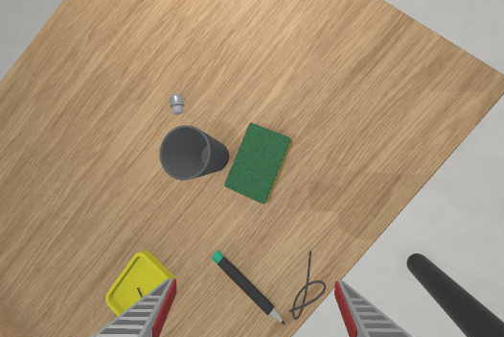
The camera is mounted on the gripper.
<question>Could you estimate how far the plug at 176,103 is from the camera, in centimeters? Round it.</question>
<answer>50</answer>
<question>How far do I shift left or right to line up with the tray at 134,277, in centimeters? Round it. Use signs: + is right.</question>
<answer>-21</answer>
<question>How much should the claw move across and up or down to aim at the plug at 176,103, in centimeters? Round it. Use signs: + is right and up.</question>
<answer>[-14, 8]</answer>
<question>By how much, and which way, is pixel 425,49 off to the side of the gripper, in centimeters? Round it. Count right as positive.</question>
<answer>26</answer>
